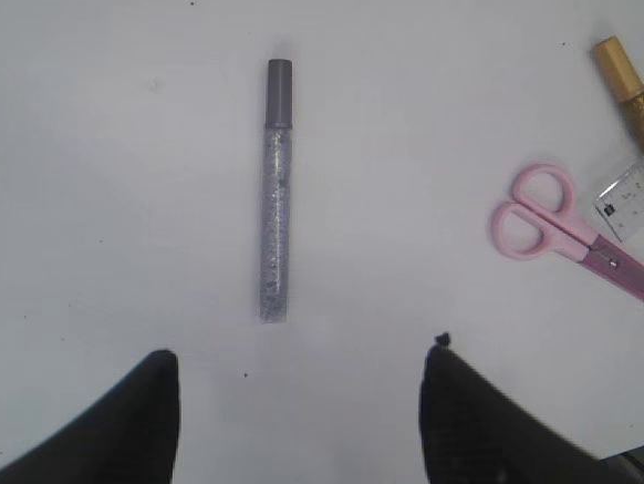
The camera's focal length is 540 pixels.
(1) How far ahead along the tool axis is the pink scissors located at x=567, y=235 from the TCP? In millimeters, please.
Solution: Approximately 174 mm
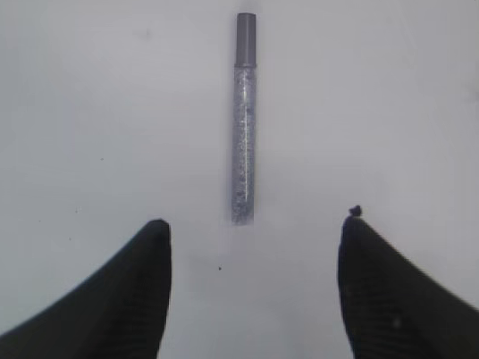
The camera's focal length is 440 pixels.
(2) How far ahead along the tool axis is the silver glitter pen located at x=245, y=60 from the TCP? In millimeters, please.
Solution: Approximately 163 mm
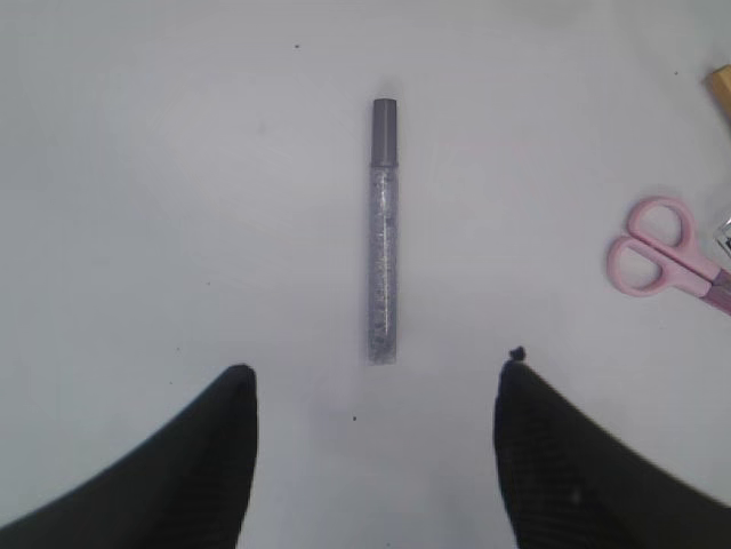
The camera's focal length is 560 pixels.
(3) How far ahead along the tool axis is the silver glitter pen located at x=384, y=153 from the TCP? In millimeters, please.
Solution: Approximately 167 mm
